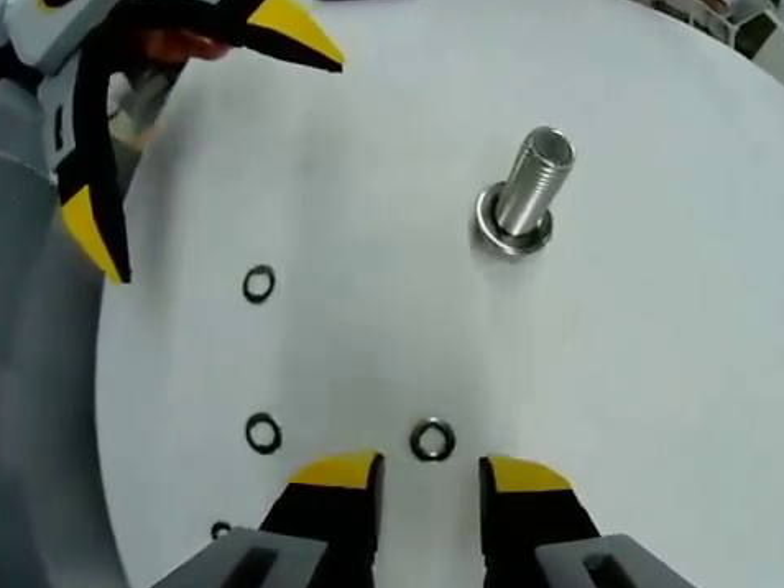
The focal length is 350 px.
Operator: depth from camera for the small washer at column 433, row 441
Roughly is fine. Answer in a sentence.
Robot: From the viewpoint of this photo, the small washer at column 433, row 441 is 14 centimeters away.
